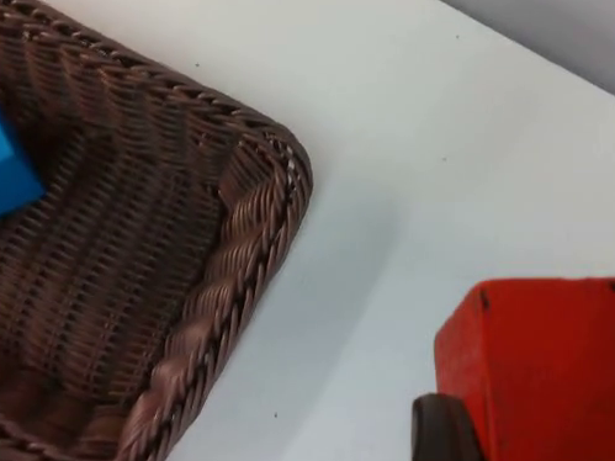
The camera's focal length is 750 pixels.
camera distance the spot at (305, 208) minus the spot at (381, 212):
-6.4 centimeters
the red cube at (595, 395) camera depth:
9.8 centimeters
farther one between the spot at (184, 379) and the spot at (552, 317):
The spot at (184, 379)
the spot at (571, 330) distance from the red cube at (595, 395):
0.9 centimeters
